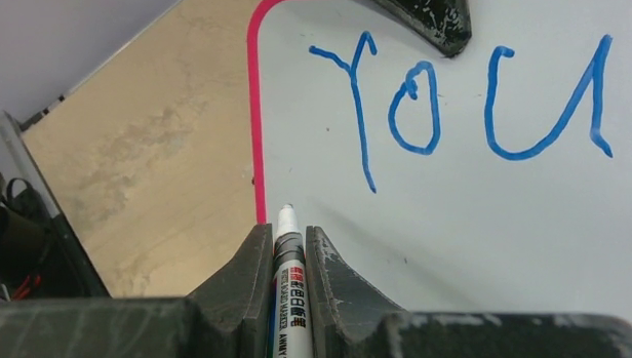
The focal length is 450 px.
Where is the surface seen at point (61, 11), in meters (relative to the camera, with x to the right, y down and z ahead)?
(-0.367, -0.241, 0.612)

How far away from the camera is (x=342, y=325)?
66 mm

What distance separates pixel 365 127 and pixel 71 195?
43.9cm

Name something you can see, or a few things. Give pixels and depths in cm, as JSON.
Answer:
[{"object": "whiteboard marker", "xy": [289, 320], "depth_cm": 10.1}]

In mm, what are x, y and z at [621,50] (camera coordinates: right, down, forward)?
(111, -47, 163)

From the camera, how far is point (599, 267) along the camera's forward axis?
0.187m

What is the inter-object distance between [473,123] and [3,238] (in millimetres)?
433

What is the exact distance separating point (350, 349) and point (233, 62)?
0.538 m

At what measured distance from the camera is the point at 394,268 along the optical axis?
227 millimetres

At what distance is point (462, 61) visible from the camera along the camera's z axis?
0.185 m

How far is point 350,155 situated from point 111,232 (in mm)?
349

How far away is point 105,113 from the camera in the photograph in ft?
1.881

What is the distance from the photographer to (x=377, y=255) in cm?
22.9

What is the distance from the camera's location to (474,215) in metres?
0.202

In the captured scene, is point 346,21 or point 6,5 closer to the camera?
point 346,21

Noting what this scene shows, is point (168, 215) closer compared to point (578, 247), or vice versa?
point (578, 247)

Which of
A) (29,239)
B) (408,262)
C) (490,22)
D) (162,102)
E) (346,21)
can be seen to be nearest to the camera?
(490,22)

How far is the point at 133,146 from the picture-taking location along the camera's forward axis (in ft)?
1.721
